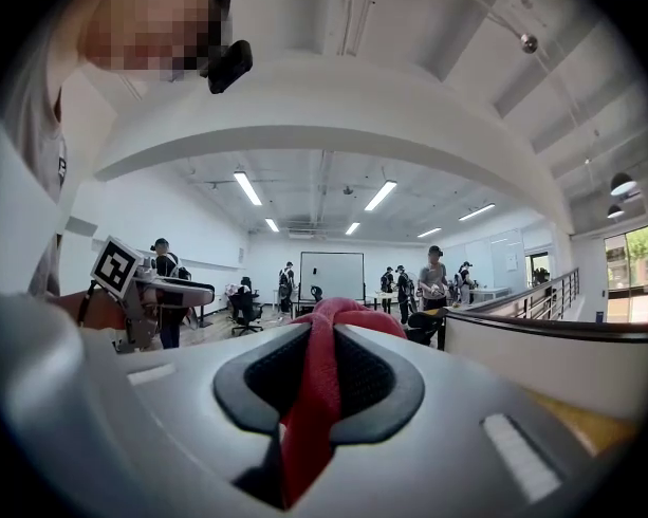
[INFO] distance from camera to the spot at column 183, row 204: 103.9in
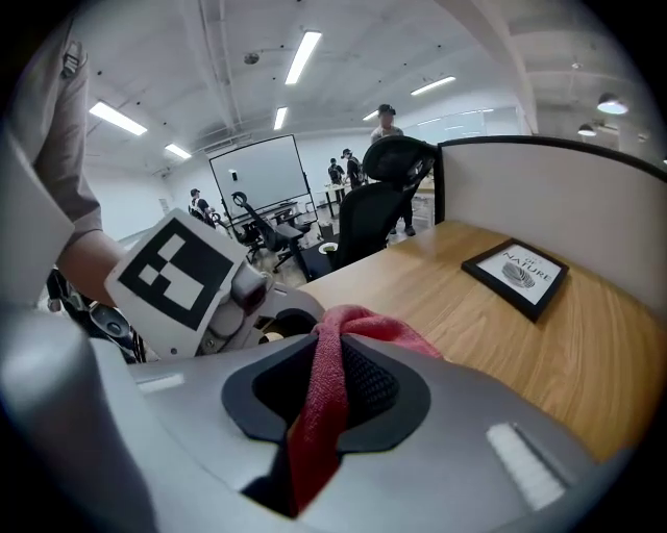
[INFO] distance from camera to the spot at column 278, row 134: 159.2in
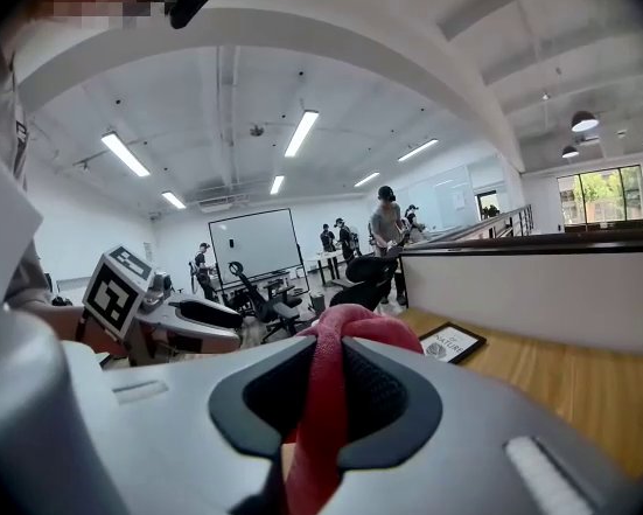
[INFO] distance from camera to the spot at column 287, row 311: 44.7in
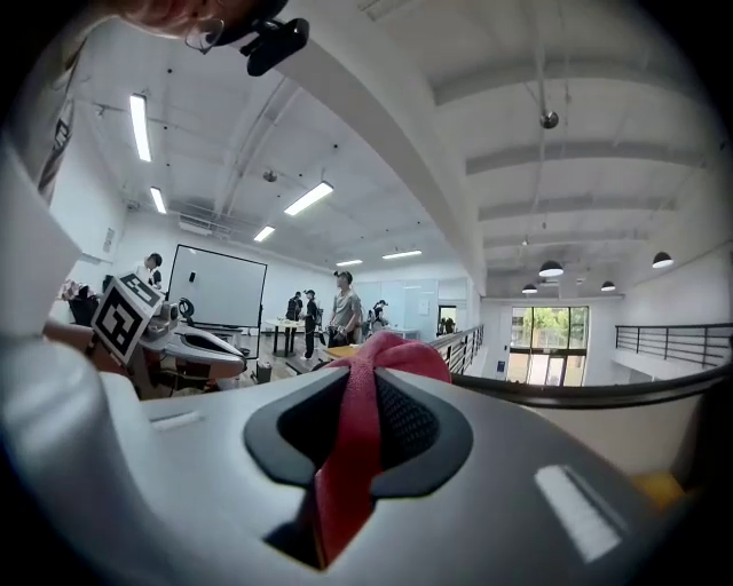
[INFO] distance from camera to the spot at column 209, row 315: 66.7in
